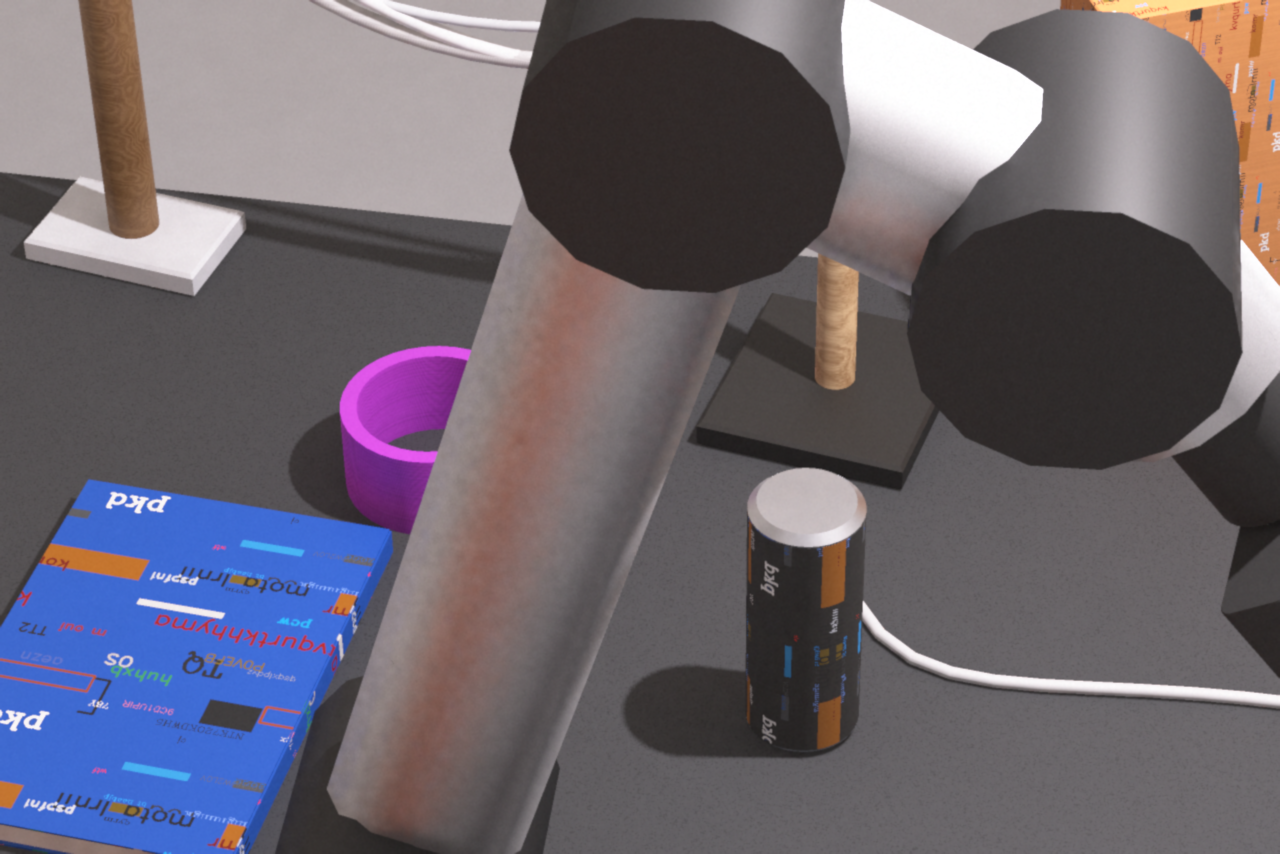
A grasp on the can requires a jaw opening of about 0.05 m.
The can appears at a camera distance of 1.54 m.
